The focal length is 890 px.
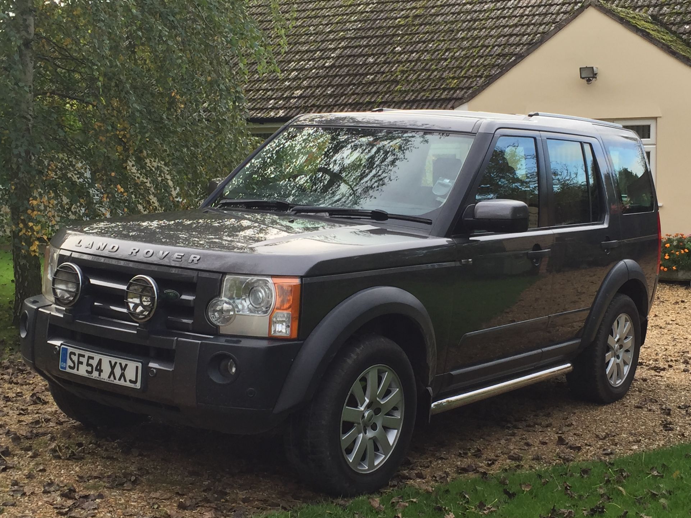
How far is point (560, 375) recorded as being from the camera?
7.29 metres

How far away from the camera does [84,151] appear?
980cm

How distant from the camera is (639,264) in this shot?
23.9 ft

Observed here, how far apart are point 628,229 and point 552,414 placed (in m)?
1.60

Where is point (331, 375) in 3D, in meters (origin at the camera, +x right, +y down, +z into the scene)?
(-0.07, 0.58, 4.42)

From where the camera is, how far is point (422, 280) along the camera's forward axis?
16.3 ft

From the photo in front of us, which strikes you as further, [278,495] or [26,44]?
[26,44]

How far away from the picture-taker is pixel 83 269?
15.7 feet

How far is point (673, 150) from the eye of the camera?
53.0 ft

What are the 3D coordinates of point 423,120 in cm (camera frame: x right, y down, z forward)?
(51, -91, 582)

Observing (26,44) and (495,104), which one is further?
(495,104)

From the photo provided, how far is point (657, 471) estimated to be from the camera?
539 cm

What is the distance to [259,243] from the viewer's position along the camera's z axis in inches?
175

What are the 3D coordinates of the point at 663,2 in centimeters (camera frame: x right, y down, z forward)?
(638, -514, 1783)

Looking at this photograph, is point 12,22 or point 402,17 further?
point 402,17

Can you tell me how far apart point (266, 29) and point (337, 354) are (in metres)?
19.9

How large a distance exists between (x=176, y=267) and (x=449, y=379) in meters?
1.86

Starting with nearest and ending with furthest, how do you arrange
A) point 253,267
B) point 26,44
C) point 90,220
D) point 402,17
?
point 253,267, point 90,220, point 26,44, point 402,17

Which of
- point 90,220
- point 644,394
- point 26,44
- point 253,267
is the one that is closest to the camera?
point 253,267

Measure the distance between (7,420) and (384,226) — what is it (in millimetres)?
3154

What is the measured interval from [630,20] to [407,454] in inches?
512

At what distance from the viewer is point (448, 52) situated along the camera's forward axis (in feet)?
62.3

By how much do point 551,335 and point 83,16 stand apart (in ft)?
19.1
